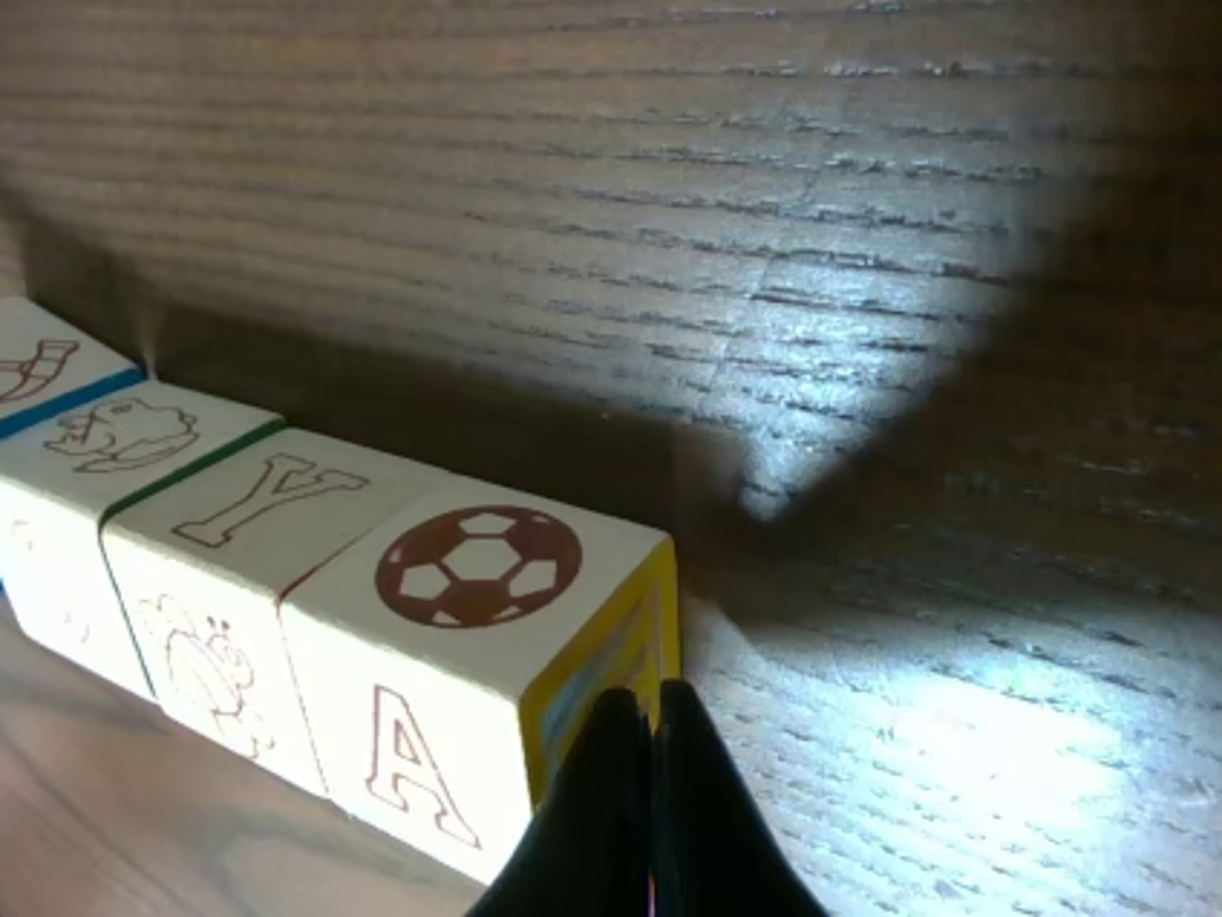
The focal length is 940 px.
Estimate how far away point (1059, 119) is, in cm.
6.7
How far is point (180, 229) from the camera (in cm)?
12.4
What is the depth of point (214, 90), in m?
0.110
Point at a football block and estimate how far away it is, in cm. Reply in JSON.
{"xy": [488, 612], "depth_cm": 9.0}
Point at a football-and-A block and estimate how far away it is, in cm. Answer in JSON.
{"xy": [381, 615], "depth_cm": 9.0}
